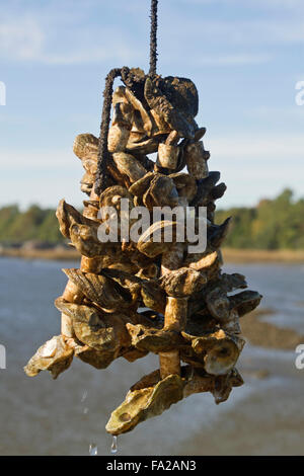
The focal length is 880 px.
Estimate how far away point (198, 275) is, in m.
0.969
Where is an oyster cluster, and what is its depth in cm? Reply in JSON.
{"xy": [149, 269], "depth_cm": 105.3}
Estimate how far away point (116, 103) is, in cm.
106.3
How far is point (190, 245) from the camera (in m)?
1.023
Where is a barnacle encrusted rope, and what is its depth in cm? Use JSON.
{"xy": [104, 132], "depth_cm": 104.8}
